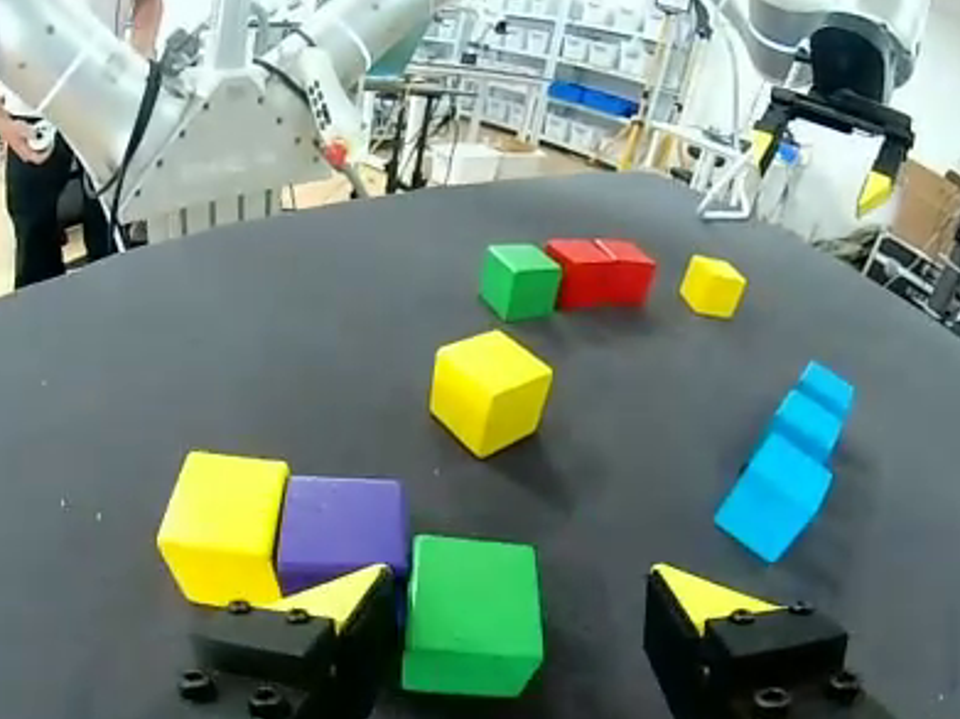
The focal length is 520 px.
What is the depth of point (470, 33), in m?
3.61
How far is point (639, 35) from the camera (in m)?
3.70
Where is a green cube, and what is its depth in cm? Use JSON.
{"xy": [477, 636], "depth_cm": 9.9}
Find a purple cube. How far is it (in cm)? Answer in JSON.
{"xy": [344, 526], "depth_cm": 11.2}
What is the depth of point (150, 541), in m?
0.12
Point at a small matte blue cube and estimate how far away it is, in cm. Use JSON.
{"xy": [777, 501], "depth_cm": 16.5}
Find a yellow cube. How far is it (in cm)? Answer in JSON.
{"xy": [492, 381], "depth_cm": 17.2}
